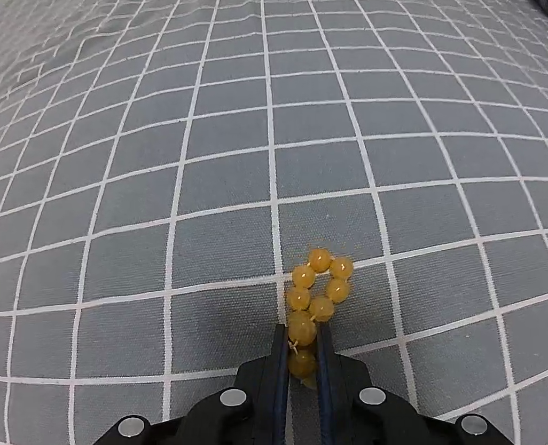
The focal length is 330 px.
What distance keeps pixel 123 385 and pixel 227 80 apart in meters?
0.198

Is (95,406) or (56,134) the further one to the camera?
(56,134)

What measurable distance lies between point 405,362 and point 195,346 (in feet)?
0.282

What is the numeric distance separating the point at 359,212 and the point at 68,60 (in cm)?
34.0

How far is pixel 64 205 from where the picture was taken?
0.559 feet

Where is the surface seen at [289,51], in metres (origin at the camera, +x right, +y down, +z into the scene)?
(0.010, -0.136, 0.235)

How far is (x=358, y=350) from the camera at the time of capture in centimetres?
12.0

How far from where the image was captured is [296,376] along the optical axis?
0.347 feet

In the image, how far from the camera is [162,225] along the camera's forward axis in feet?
0.514

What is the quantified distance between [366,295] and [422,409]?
5.4 centimetres

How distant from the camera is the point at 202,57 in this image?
0.237m

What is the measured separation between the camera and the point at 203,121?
0.194 metres

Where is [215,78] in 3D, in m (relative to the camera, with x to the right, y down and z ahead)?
(-0.043, -0.105, 0.219)

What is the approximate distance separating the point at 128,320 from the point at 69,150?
0.140 metres

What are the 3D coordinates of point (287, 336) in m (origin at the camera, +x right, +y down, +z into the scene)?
(0.004, 0.039, 0.108)

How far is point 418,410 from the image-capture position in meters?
0.104

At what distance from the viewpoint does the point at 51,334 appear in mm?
130

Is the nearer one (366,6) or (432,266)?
(432,266)

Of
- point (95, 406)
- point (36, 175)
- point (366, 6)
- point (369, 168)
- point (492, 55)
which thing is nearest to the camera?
point (95, 406)

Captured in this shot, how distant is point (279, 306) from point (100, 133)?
0.171m

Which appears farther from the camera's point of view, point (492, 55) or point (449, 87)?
point (492, 55)

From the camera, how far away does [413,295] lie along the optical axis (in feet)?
0.424

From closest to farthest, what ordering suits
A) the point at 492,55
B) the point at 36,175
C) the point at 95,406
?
the point at 95,406, the point at 36,175, the point at 492,55
